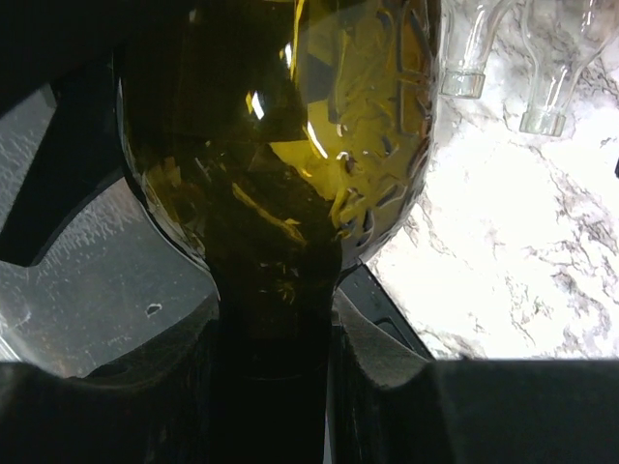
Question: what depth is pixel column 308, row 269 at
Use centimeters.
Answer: 9

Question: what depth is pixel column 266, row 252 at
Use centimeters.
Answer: 9

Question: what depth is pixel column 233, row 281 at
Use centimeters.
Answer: 10

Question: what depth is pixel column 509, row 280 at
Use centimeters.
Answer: 44

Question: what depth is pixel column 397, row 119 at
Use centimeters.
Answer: 9

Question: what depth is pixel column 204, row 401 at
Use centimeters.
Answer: 9

